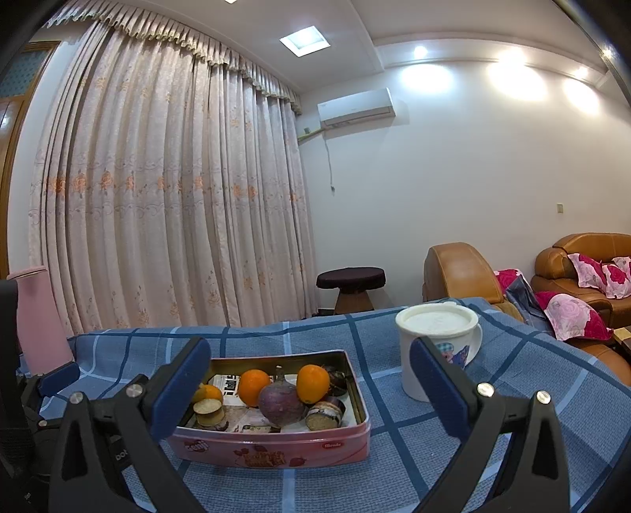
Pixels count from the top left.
Query: Compared with the spot at (204, 410), is the spot at (366, 164) closer to the camera?
A: Yes B: No
Result: B
Query: checking depth order, the spot at (461, 161) or the pink tin at pixel (272, 450) nearer the camera?
A: the pink tin at pixel (272, 450) B: the spot at (461, 161)
Result: A
Query: Compute the norm of the vector from the pink tin at pixel (272, 450) to the spot at (161, 112).
A: 3.14 m B: 1.63 m C: 0.44 m D: 0.85 m
Result: B
Query: How far is the spot at (296, 87) to the spot at (242, 172)?
A: 0.74 m B: 1.55 m
Result: B
Query: Which is further into the scene, the spot at (272, 385) or the spot at (161, 112)?
A: the spot at (161, 112) B: the spot at (272, 385)
Result: A
Query: how far apart the spot at (366, 164) and the spot at (461, 161)
A: 0.51 m B: 0.99 m C: 3.76 m D: 1.93 m
Result: B
Query: How far from the spot at (204, 410) is the spot at (272, 385)?
A: 0.14 m B: 0.05 m C: 0.03 m D: 0.08 m
Result: D
